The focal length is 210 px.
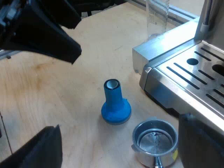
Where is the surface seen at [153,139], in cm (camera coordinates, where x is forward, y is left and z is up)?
(30.1, -5.3, -7.2)

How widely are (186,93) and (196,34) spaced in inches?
5.73

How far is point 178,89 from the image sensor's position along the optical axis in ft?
1.035

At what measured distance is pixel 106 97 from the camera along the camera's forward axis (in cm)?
33.1

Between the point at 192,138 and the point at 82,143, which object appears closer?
the point at 192,138

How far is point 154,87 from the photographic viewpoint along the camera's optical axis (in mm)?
350

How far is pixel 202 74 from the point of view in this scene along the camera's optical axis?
329 mm

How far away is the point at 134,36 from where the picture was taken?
536 mm

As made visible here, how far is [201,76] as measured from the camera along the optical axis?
32.6cm

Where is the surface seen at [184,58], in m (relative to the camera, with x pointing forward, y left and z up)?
(0.362, -0.117, 0.050)

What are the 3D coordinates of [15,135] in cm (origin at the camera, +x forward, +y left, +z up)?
(35.8, 16.6, -7.9)

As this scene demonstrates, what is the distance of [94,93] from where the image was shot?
0.406 meters

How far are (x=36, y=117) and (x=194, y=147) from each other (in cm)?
33.6

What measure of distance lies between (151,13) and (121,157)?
1.001 ft

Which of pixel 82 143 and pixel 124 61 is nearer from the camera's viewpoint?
pixel 82 143

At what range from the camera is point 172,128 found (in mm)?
286

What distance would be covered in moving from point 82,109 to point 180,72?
17.9 cm

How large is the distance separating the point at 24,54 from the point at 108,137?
0.330 m

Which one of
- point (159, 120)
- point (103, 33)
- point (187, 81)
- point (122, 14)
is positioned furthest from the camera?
point (122, 14)

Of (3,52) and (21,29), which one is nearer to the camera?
(21,29)

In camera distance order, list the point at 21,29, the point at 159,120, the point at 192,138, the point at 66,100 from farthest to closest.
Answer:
the point at 66,100 > the point at 159,120 > the point at 21,29 > the point at 192,138

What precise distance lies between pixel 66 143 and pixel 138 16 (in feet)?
1.390

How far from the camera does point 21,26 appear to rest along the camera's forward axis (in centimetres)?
19.6
